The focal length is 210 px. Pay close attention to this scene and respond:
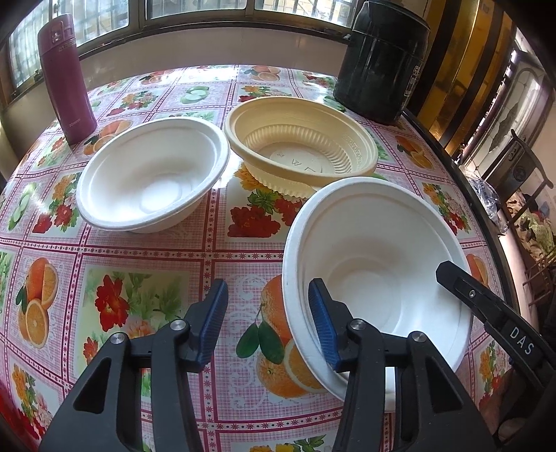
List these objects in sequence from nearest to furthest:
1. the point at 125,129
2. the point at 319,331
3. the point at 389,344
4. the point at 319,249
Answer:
the point at 389,344 < the point at 319,331 < the point at 319,249 < the point at 125,129

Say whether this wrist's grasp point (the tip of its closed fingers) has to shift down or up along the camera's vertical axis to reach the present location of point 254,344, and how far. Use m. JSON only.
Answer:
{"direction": "down", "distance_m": 0.040}

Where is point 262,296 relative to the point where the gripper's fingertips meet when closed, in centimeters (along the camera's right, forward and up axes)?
(-0.3, 1.1, -1.2)

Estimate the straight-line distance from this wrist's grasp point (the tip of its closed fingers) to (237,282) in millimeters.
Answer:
25

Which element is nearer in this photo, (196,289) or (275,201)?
(196,289)

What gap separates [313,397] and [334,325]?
0.256 feet

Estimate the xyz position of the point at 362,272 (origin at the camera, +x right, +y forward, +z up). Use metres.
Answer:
(0.075, 0.155, -0.035)

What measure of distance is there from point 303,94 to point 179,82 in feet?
0.821

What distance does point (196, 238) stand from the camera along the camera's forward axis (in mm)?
158

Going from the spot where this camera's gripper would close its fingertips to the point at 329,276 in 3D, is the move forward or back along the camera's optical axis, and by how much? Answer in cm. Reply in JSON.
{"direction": "forward", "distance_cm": 2.1}

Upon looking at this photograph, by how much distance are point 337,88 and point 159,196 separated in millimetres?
382

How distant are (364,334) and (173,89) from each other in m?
0.449

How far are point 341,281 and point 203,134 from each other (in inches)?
6.55

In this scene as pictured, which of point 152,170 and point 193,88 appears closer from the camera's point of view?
point 152,170

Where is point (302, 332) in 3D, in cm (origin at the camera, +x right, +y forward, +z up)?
(1.5, 8.2, -4.4)

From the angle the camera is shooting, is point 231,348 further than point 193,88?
No

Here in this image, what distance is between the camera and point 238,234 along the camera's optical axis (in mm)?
165

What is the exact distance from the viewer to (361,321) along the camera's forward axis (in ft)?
0.247

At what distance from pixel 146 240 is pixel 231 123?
124 millimetres

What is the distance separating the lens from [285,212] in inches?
7.19

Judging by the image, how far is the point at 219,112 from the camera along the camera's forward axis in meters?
0.271

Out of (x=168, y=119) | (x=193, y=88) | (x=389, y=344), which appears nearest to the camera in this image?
(x=389, y=344)

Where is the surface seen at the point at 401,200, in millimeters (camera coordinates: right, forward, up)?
(104, 142, 21)

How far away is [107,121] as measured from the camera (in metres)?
0.253

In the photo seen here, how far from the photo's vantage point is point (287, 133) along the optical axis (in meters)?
0.232

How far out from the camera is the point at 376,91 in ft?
0.938

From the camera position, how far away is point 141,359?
53mm
